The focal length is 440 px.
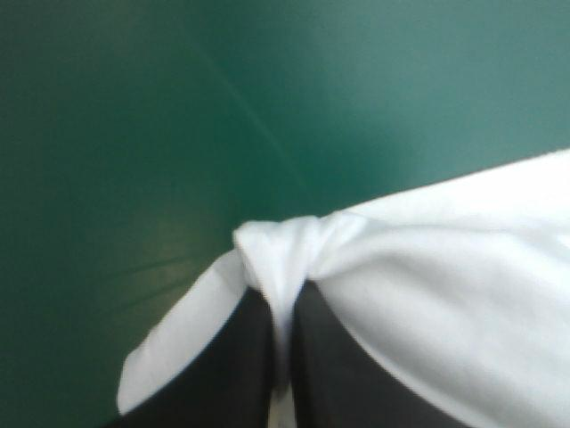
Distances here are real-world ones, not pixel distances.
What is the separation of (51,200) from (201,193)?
0.189 ft

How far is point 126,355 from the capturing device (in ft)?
0.52

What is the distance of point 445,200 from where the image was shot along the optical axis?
12.8cm

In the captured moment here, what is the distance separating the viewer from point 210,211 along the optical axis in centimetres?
15.0

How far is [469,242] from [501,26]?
64mm

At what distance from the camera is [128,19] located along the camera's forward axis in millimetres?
151

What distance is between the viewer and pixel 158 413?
0.06 metres

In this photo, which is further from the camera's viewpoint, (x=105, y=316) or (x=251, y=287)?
(x=105, y=316)

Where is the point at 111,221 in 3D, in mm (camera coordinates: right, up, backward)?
(-60, -10, -157)

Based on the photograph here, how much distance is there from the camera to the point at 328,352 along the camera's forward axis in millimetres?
80

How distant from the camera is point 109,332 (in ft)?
0.53

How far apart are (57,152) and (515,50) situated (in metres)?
0.15

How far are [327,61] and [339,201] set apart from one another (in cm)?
4.4

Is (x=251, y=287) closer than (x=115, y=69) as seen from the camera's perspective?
Yes

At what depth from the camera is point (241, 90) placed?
145 millimetres

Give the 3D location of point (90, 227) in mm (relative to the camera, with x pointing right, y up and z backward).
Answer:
(-68, -13, -159)

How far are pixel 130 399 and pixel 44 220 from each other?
0.07 m

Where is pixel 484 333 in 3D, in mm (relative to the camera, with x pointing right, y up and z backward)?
(56, -39, -122)

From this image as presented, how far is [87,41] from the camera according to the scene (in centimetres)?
15.4

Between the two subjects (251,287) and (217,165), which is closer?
(251,287)

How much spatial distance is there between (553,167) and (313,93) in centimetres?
7.3
